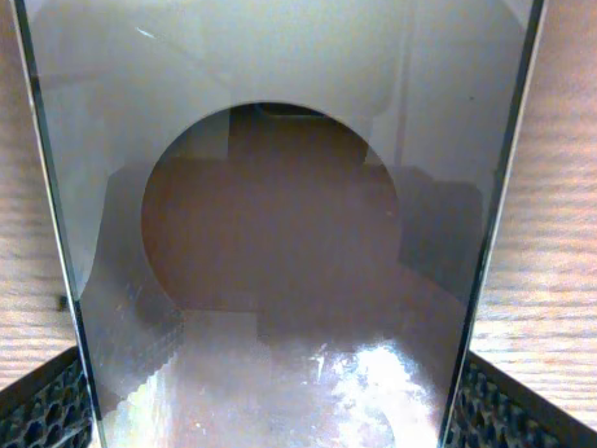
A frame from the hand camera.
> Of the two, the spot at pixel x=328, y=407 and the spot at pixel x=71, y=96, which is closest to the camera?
spot at pixel x=71, y=96
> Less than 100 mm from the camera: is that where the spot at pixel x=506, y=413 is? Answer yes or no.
yes
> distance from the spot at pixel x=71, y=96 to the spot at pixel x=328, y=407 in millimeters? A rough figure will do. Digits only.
83
